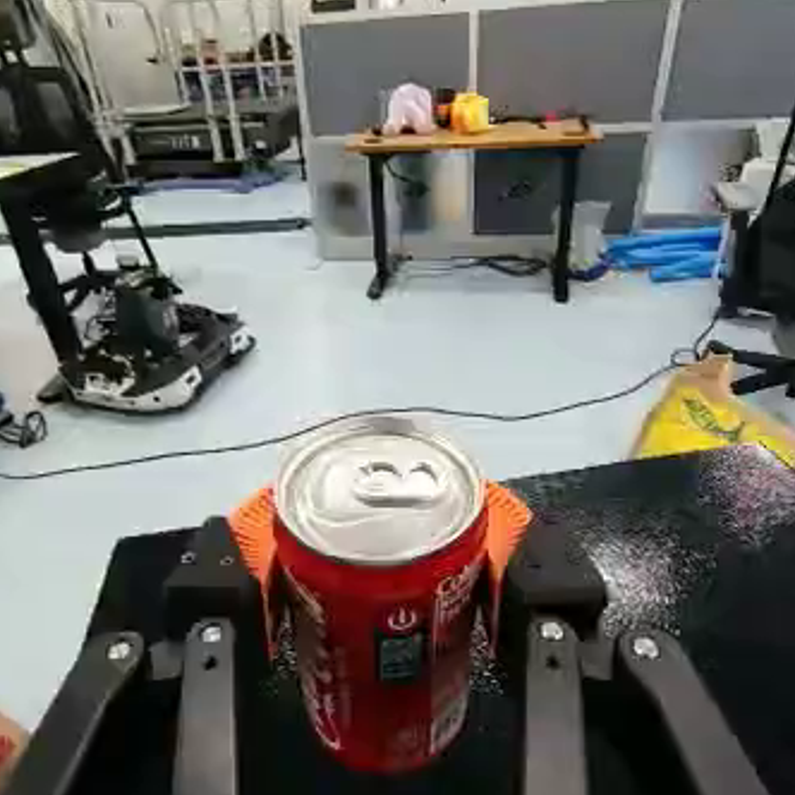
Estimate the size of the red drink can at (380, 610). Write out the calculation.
Actual size ~ 11.5 cm
Edges: (380, 417), (380, 769)
Size in pixels = 769 - 417 = 352 px
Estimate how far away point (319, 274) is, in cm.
310.1
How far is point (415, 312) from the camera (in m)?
2.608
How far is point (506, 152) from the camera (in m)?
2.758
